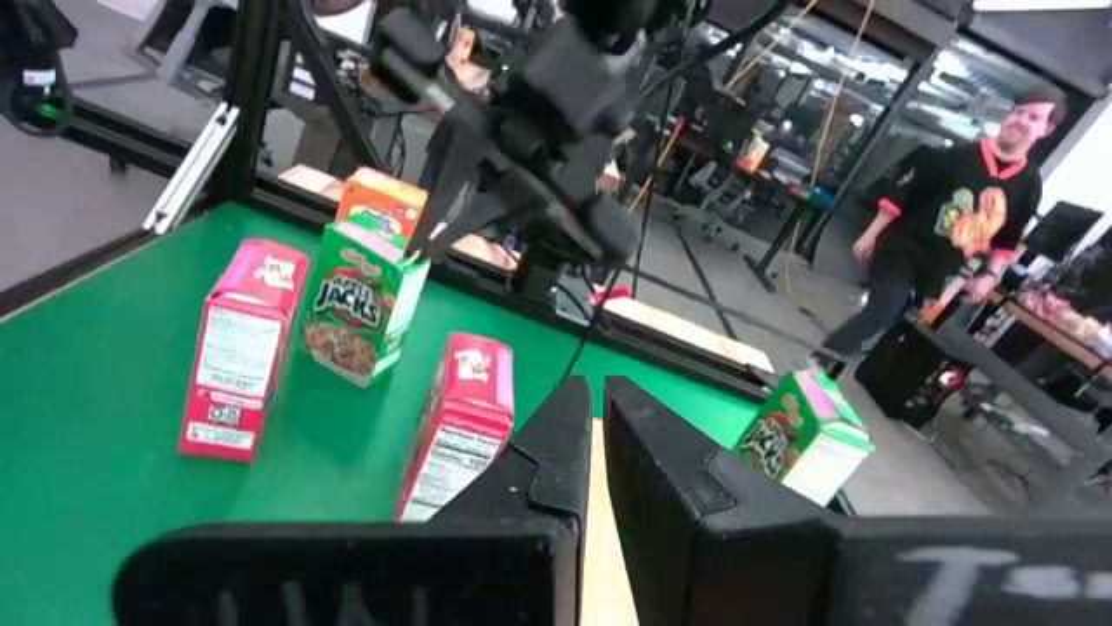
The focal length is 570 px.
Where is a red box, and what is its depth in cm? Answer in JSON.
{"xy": [252, 298], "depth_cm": 30.6}
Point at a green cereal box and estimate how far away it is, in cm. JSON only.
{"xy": [805, 442], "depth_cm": 36.9}
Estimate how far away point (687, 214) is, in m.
4.70
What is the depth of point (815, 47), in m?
4.21
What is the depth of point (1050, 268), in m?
3.37
